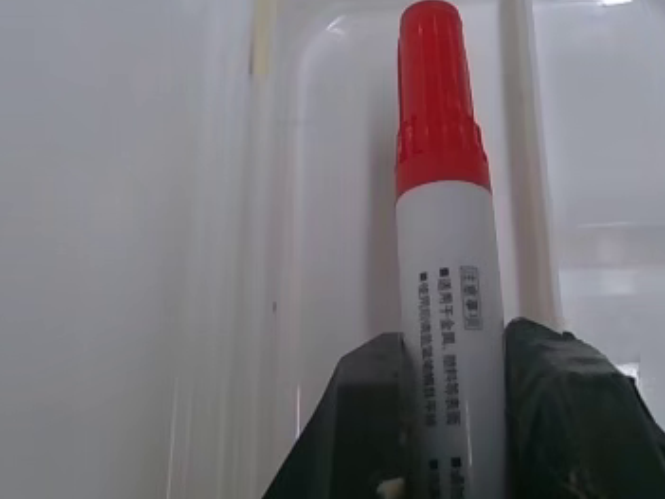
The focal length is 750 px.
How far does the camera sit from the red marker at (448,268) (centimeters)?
9.3 cm
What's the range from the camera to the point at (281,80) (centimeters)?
15.3 cm
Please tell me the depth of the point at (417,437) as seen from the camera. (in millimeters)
83 mm
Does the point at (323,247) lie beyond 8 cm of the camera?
yes
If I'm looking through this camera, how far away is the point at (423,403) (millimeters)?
85 mm
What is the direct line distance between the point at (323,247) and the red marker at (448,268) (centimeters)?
5.0 cm
